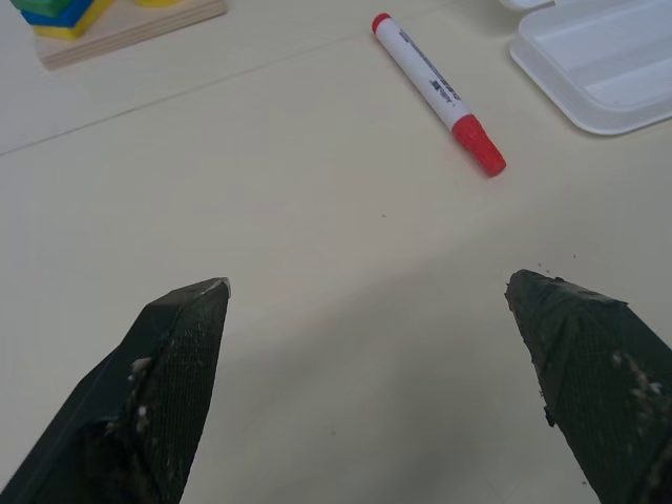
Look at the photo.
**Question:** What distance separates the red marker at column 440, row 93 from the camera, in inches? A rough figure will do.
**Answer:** 8 inches

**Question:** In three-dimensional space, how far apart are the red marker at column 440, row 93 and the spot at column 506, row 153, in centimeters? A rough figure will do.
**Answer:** 5 centimeters

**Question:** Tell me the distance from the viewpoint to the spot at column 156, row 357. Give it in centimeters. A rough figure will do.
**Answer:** 6 centimeters

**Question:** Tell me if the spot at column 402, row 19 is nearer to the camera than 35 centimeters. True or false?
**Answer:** true

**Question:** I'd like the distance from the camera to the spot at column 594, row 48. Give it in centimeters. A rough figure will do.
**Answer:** 23 centimeters

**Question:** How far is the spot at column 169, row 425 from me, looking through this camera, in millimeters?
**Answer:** 67 millimeters

